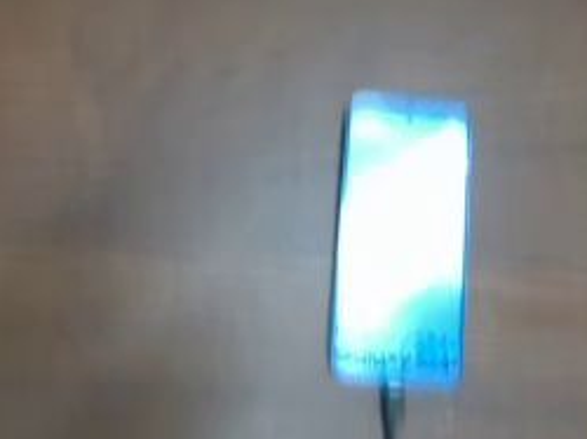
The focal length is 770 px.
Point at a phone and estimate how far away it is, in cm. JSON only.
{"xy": [407, 134], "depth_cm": 45.7}
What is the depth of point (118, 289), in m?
0.443
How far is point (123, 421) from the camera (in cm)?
43.0
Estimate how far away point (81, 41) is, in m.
0.472
